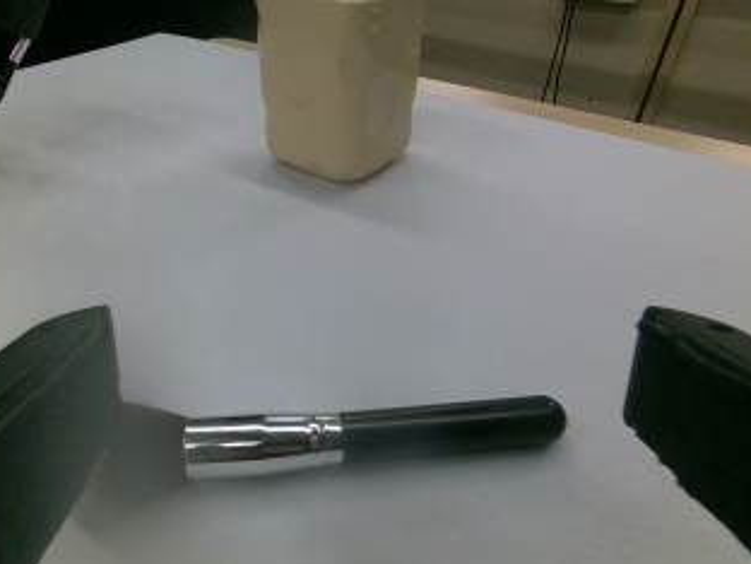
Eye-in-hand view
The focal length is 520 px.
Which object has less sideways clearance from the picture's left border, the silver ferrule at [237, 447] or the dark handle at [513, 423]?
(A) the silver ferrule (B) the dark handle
A
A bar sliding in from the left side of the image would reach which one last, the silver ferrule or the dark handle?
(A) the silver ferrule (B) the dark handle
B
